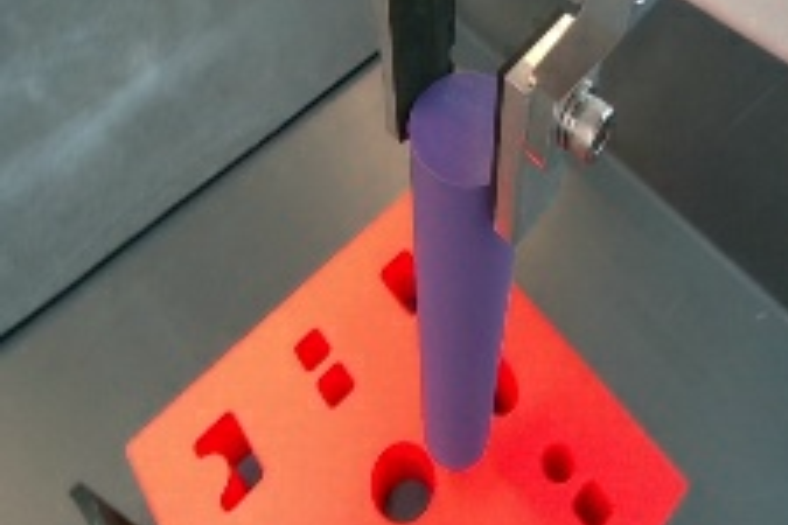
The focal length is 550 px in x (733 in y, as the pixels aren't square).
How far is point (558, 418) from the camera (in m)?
0.32
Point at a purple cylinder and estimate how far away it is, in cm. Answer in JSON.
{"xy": [464, 267], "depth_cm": 16.4}
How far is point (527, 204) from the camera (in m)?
0.13
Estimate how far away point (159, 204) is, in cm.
44.5
